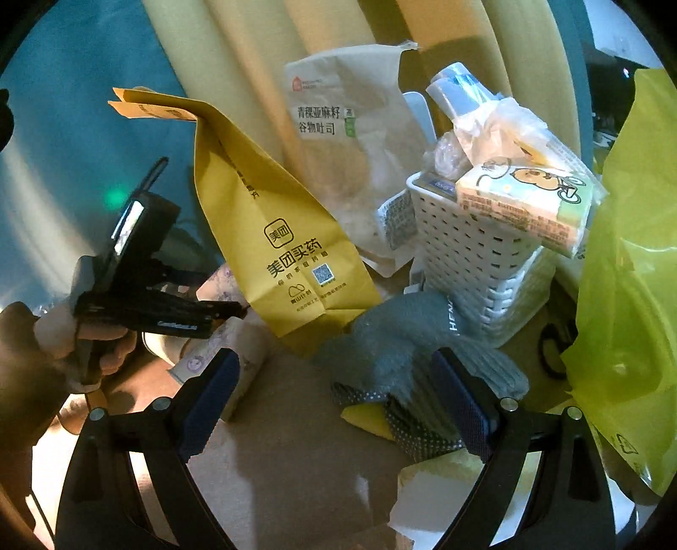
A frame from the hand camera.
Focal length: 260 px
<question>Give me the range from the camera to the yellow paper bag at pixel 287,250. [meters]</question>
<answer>0.184 m</answer>
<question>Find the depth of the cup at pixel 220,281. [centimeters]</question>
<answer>28.8 cm</answer>
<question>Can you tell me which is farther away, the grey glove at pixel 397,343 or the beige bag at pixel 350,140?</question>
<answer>the beige bag</answer>
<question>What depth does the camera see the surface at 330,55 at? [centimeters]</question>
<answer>16.1 cm</answer>
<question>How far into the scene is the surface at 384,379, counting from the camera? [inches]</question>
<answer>5.3 in</answer>
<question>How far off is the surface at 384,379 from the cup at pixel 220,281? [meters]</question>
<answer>0.229 m</answer>
